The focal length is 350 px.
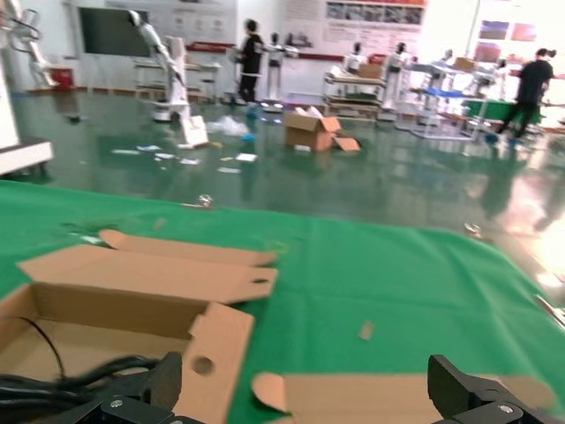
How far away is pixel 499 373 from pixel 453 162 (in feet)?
13.49

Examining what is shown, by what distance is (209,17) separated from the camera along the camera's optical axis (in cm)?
543.1

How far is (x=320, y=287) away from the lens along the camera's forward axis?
1.706 ft

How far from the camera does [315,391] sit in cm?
35.1

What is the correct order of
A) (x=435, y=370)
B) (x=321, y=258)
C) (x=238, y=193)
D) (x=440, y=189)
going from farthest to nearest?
(x=440, y=189) > (x=238, y=193) > (x=321, y=258) > (x=435, y=370)

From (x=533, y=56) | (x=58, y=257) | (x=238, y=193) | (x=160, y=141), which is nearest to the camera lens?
(x=58, y=257)

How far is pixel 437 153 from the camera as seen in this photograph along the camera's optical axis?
428.7 centimetres

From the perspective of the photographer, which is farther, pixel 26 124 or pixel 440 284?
pixel 26 124

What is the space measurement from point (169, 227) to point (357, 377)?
0.45 m

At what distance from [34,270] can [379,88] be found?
18.448 ft

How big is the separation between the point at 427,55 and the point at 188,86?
12.574 feet

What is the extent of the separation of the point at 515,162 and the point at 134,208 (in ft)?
15.45

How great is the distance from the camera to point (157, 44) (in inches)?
164.69

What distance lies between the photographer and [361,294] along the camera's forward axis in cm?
51.1

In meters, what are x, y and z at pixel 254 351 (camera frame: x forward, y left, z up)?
(0.397, 0.034, -0.157)

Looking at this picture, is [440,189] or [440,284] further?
[440,189]

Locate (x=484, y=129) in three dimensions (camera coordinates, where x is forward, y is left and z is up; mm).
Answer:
(5087, -2964, 1259)

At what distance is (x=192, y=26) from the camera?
5.46m

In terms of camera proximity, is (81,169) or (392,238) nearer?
(392,238)

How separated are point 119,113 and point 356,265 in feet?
16.67

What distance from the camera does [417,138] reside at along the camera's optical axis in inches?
193.87

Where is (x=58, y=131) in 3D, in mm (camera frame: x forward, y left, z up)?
(3872, 2553, 940)

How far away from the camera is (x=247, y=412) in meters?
0.33
